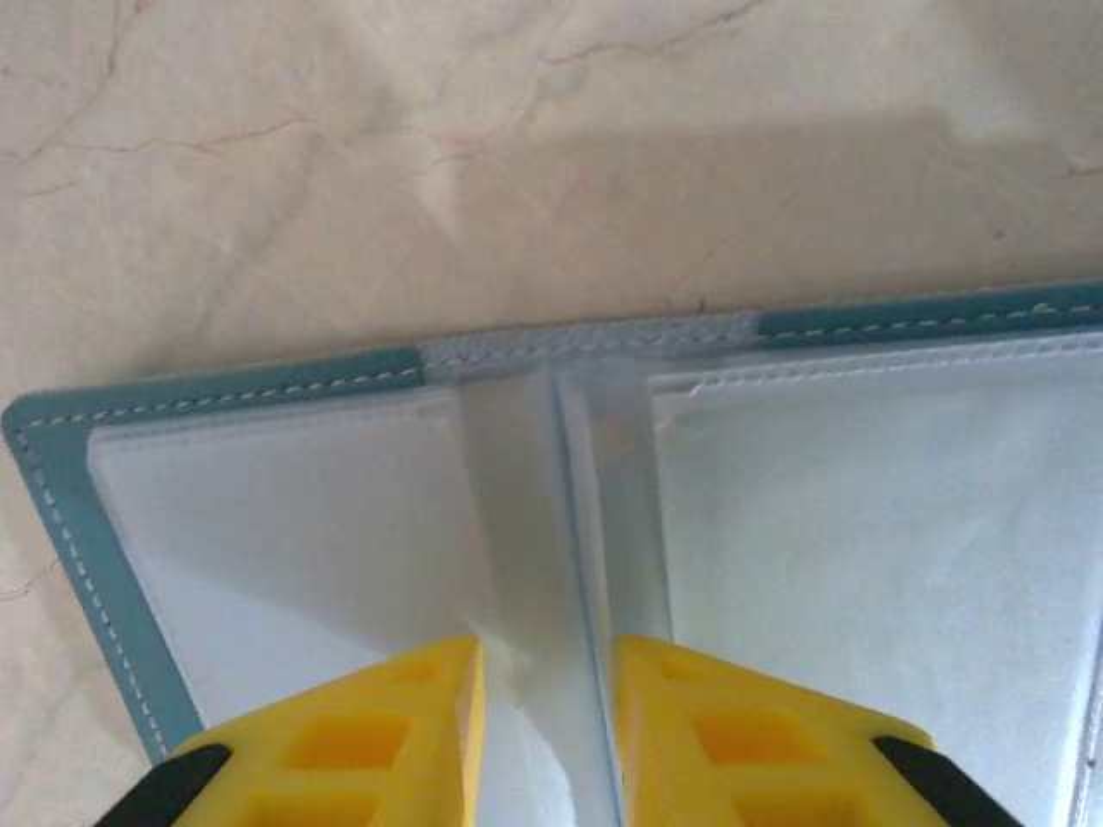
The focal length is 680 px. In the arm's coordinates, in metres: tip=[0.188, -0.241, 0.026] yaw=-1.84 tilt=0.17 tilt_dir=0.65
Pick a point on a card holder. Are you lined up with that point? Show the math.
Card holder: at (224, 381)
Going straight down, the gripper lands at: (556, 623)
Offset right in the image ≈ -0.048 m
Offset up in the image ≈ 0.036 m
Image right, in the arm's axes = (cos(yaw), sin(yaw)) = (cos(-1.84), sin(-1.84)) = (-0.266, -0.964)
Image up, in the arm's axes = (-sin(yaw), cos(yaw)) = (0.964, -0.266)
Move = offset right × image right + offset up × image up = -0.048 × (-0.266, -0.964) + 0.036 × (0.964, -0.266) = (0.047, 0.037) m
New position = tip + move = (0.188, -0.241) + (0.047, 0.037) = (0.235, -0.204) m
Distance to move = √(0.047² + 0.037²) = 0.060 m
Lined up (within 0.02 m)? 0.060 ≥ 0.02, so no
